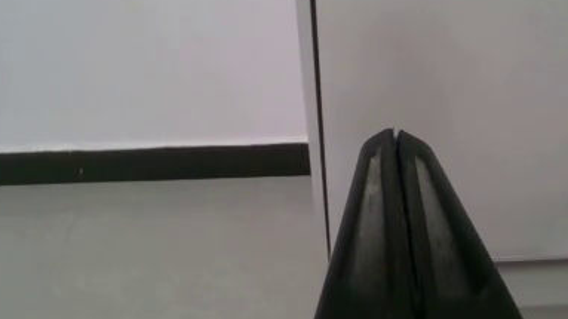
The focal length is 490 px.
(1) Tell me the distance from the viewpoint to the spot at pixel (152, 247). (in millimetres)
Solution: I'd say 568 mm.
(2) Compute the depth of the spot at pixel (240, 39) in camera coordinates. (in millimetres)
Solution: Looks like 485 mm.
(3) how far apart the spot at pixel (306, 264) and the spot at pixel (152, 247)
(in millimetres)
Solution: Estimated: 175 mm.
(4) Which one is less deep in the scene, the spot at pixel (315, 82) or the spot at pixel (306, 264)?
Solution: The nearer one is the spot at pixel (315, 82).
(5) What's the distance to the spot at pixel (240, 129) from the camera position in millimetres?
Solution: Its depth is about 567 mm.
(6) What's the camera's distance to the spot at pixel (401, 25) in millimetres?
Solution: Close to 240 mm.
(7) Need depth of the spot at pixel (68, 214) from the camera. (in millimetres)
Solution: Around 607 mm.
